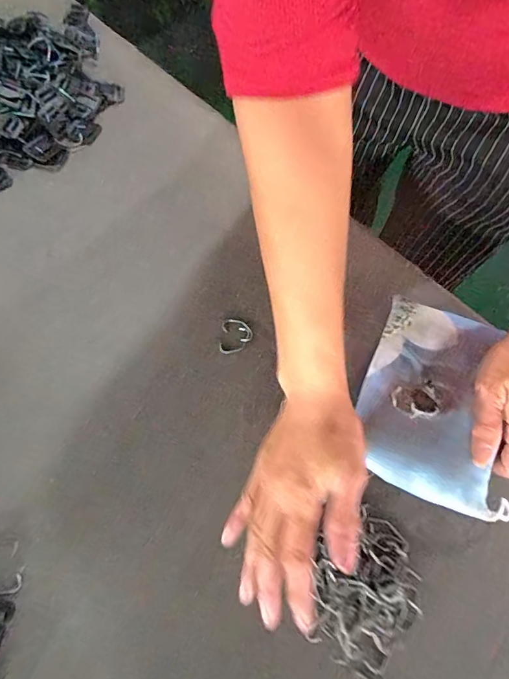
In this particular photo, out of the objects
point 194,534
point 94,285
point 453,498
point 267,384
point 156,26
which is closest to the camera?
point 453,498

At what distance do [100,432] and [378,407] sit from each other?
9.28 inches

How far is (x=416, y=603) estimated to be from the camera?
331mm

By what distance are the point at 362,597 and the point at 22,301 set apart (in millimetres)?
397

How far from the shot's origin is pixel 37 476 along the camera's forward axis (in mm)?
371

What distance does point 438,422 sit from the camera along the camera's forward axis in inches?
13.34

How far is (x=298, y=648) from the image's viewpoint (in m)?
0.329

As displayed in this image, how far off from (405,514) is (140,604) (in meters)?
0.218

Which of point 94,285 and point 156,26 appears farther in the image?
point 156,26

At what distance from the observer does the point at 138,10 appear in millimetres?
1404

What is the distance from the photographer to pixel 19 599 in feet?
1.107

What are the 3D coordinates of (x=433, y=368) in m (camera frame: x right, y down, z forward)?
(0.151, 0.024, 0.366)

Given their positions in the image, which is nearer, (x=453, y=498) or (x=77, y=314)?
(x=453, y=498)

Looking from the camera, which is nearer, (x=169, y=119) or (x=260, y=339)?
(x=260, y=339)

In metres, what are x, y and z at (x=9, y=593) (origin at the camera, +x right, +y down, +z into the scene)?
(-0.181, 0.188, 0.339)

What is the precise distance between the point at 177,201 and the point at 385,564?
403 millimetres

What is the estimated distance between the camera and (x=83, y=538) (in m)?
0.355

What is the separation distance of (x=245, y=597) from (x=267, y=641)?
0.050 m

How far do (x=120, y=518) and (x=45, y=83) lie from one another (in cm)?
49.1

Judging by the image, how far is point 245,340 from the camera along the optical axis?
416mm

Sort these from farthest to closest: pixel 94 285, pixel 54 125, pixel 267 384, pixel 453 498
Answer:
pixel 54 125 → pixel 94 285 → pixel 267 384 → pixel 453 498

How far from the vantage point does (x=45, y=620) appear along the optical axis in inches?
13.11

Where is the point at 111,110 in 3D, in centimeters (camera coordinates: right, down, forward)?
(-17.3, -27.9, 53.6)
